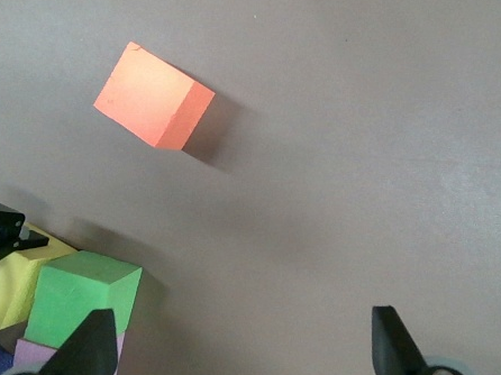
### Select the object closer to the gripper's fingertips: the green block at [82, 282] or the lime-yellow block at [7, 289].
The green block

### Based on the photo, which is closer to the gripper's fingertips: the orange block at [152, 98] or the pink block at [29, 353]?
The orange block

